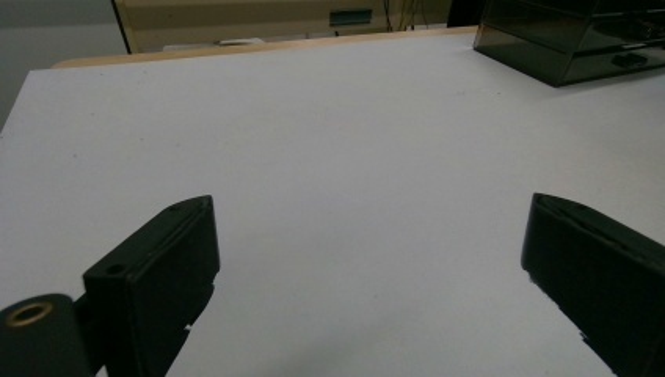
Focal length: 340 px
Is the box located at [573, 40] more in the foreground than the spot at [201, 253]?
no

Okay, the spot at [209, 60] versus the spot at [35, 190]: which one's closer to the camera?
spot at [35, 190]

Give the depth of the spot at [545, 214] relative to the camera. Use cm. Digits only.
8.5

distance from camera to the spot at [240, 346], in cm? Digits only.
13.5

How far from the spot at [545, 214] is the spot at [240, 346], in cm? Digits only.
11.7

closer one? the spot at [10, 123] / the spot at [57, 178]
spot at [57, 178]

